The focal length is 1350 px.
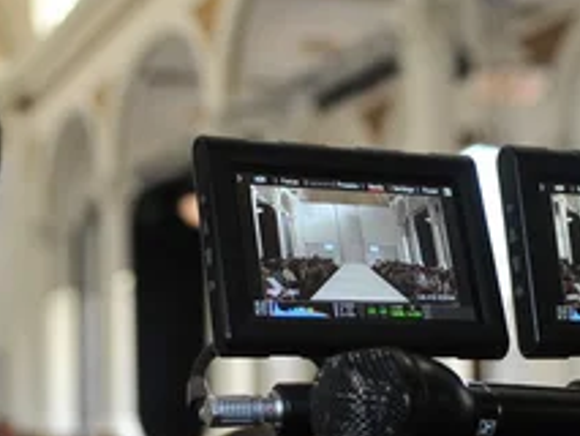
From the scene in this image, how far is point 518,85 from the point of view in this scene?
9.61m

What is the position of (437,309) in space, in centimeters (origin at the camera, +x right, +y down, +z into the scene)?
(15, 9, 138)

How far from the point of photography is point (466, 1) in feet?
26.5

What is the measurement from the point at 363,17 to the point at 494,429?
12.3 meters

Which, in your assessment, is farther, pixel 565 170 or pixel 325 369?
pixel 565 170

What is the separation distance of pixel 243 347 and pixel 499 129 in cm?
884

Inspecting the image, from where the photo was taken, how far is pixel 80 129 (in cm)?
1666

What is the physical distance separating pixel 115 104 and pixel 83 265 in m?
5.04

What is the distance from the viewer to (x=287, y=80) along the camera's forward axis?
13903 mm

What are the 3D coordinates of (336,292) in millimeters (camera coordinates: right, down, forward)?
(45, 74, 1324)

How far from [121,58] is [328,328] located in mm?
13029

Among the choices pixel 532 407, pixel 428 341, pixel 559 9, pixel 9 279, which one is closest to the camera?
pixel 532 407

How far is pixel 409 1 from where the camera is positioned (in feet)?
26.8

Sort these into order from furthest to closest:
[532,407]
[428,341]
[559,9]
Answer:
1. [559,9]
2. [428,341]
3. [532,407]

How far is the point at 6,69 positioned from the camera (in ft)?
55.5

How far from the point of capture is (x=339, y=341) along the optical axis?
4.24 feet

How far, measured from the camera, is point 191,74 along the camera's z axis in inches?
621

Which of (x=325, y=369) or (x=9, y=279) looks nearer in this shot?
(x=325, y=369)

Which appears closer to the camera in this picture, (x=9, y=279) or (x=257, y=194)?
(x=257, y=194)

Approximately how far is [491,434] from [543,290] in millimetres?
342

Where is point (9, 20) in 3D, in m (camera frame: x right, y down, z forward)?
(-3.24, -2.28, 15.54)

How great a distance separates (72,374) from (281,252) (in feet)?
56.3

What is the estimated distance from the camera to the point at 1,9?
14.9 meters
